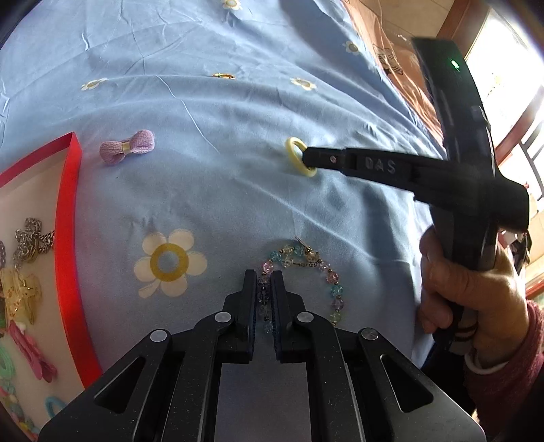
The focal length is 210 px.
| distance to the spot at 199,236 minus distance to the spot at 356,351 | 7.0 centimetres |
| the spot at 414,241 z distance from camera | 16.1 centimetres |
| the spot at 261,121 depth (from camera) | 19.6 centimetres |
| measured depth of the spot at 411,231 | 16.7 centimetres |
